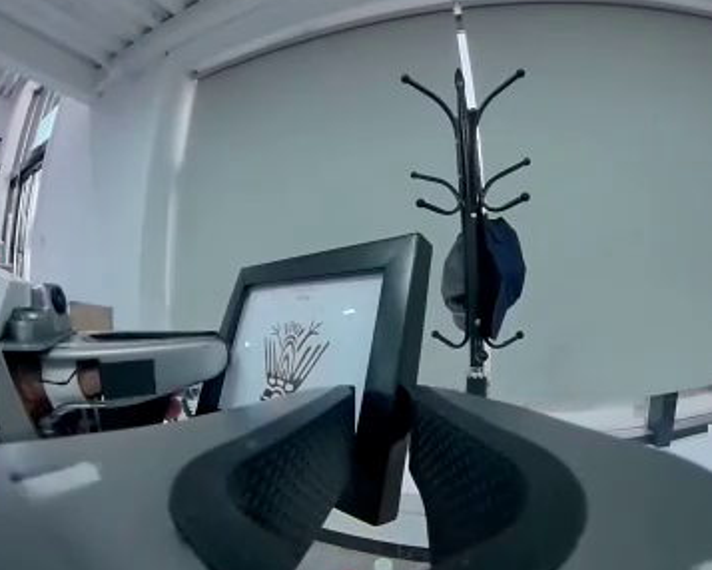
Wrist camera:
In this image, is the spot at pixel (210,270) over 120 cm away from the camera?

Yes.

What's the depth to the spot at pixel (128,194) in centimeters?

About 159.8 cm.

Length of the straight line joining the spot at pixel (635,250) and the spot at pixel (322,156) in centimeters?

About 142.5 cm.

